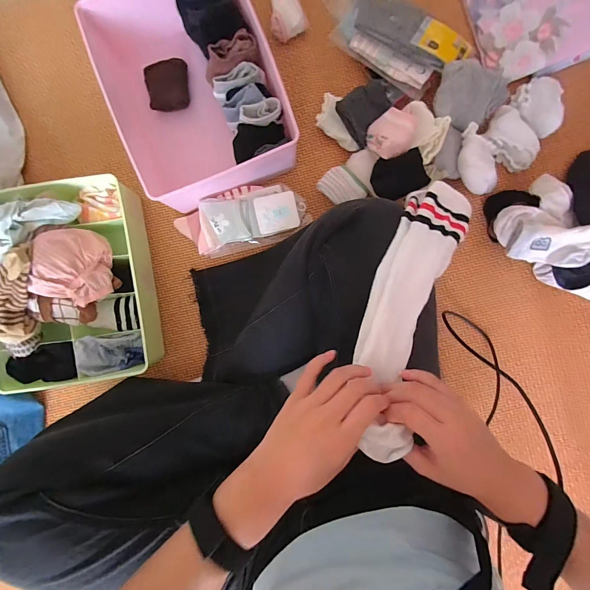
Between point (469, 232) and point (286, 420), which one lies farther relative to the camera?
point (469, 232)

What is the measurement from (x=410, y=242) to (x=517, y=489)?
0.796ft

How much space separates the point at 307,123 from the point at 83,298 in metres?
0.46

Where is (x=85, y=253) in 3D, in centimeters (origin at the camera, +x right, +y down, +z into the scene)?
(-31.9, -6.3, 45.7)

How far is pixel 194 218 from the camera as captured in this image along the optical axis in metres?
0.53

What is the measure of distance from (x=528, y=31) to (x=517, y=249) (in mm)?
350

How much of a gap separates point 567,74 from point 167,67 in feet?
2.15

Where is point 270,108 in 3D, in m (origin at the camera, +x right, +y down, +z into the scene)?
(-0.037, -0.284, 0.458)

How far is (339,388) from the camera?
257 millimetres

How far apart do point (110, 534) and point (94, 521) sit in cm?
2.4

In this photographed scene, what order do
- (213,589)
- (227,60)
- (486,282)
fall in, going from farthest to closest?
(486,282)
(227,60)
(213,589)

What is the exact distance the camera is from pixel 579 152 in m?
0.51

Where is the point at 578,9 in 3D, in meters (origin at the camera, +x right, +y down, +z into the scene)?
(0.439, -0.443, 0.465)

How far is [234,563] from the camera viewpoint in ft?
0.78

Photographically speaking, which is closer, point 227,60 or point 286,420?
point 286,420

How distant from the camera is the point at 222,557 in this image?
233 mm

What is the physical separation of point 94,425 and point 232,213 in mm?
360

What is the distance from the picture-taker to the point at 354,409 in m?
0.25

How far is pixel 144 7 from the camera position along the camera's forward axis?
18.76 inches

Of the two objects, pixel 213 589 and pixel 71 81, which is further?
pixel 71 81

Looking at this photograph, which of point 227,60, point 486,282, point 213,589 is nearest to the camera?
point 213,589

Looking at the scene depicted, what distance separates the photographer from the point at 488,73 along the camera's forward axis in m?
0.43

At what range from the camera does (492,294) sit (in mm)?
515
